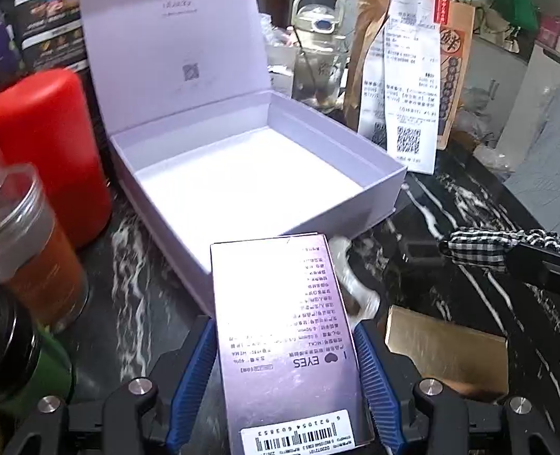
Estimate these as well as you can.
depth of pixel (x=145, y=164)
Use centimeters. about 35.0 centimeters
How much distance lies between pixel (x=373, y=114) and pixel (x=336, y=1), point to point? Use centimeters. about 29.0 centimeters
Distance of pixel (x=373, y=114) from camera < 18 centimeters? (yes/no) no
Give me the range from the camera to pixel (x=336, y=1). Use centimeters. about 47.9 centimeters
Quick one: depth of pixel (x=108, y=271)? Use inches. about 9.8 inches
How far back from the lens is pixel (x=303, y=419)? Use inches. about 3.7 inches
